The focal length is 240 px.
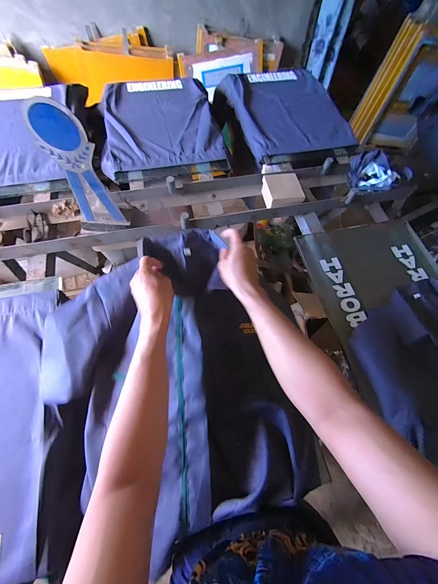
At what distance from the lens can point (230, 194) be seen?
83.4 cm

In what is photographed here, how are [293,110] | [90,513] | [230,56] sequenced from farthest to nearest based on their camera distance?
[230,56] → [293,110] → [90,513]

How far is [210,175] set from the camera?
87.3 cm

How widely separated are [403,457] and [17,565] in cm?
65.7

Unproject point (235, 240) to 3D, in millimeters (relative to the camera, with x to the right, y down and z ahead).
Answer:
(30, -98, 457)

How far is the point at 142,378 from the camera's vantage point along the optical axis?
365 millimetres

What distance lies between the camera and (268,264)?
1.556 metres

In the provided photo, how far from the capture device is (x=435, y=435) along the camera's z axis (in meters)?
0.560

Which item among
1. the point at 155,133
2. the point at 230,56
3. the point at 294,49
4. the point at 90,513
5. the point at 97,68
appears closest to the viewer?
the point at 90,513

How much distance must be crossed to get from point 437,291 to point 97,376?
864mm

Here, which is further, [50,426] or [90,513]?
[50,426]

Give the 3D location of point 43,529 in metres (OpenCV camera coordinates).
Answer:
(-0.325, 0.441, 0.451)

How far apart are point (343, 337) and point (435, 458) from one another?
0.322 metres

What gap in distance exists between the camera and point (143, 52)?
148.1 centimetres

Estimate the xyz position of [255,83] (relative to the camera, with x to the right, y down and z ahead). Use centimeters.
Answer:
(16.8, -95.8, 111.3)

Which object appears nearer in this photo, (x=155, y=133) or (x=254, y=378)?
(x=254, y=378)

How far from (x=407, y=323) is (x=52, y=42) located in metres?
2.265

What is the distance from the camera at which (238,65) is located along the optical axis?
5.133 feet

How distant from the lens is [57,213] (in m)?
0.756

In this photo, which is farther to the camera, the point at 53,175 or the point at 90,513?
the point at 53,175

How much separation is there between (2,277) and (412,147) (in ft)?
9.581

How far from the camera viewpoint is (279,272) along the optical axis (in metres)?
1.516

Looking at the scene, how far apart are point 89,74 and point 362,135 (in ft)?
6.692
